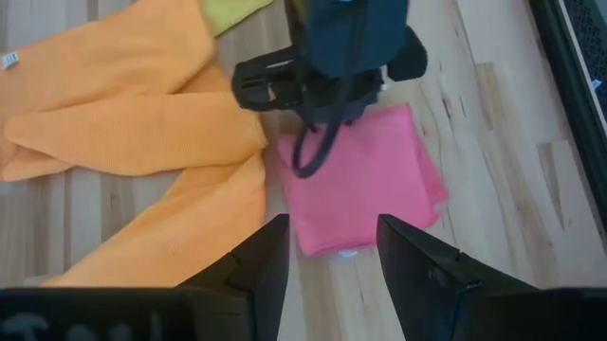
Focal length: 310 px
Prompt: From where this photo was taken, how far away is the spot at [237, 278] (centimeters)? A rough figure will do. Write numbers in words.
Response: six centimetres

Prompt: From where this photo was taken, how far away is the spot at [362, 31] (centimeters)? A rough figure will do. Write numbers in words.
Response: eighteen centimetres

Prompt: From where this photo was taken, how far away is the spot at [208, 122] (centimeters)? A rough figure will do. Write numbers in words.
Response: thirty-six centimetres

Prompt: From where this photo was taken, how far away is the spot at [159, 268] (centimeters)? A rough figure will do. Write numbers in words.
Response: thirty-two centimetres

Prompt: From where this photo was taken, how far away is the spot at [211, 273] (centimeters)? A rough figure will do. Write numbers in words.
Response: six centimetres

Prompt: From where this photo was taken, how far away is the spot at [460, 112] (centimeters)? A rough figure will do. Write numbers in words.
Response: thirty-eight centimetres

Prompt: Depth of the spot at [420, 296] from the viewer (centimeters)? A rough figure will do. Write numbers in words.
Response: seven centimetres

